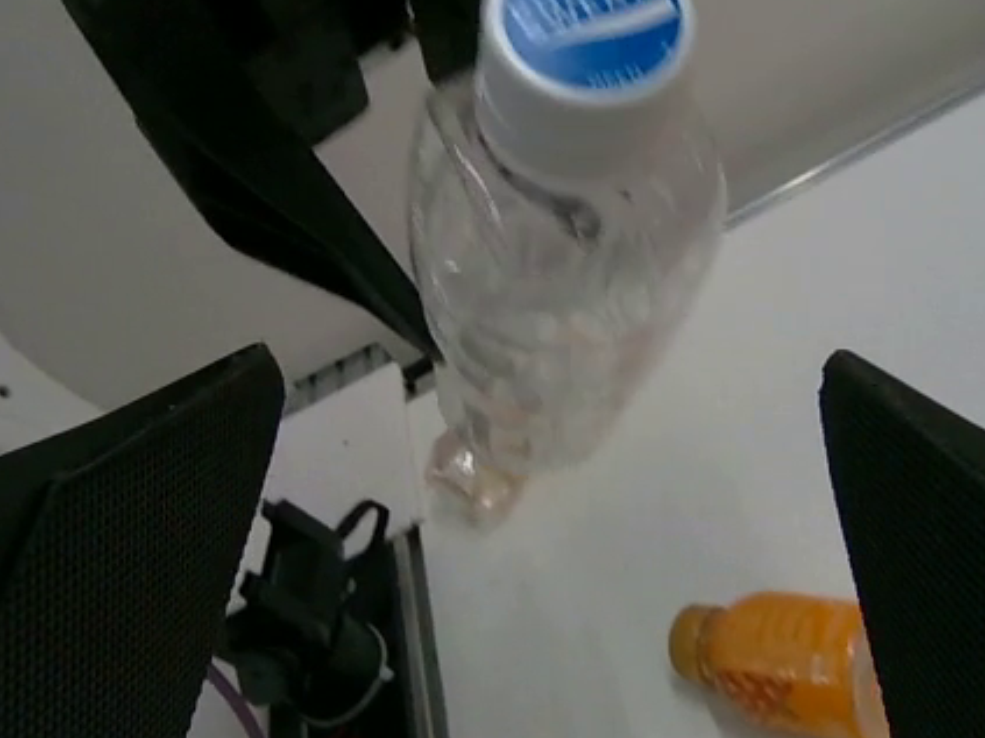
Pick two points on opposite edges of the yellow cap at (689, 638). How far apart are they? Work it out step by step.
Physical span ≈ 3.5 cm
Edges: (683, 675), (696, 607)
Span in pixels = √((696 − 683)² + (675 − 607)²) = 69 px
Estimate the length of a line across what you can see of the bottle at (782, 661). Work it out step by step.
Physical span ≈ 6.2 cm
Edges: (773, 728), (792, 594)
Span in pixels = √((792 − 773)² + (728 − 594)²) = 135 px
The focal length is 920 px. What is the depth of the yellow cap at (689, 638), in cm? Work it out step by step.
Depth = focal length × physical span / span in pixels = 920 × 3.5 / 69 = 46.7 cm
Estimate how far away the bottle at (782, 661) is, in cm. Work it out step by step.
Depth = focal length × physical span / span in pixels = 920 × 6.2 / 135 = 42.3 cm
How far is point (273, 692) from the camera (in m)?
0.519
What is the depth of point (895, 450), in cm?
11.4
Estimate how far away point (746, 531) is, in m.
0.552
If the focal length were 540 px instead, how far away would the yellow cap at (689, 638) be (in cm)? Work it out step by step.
Depth = focal length × physical span / span in pixels = 540 × 3.5 / 69 = 27.4 cm
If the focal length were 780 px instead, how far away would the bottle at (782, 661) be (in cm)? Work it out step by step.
Depth = focal length × physical span / span in pixels = 780 × 6.2 / 135 = 35.8 cm
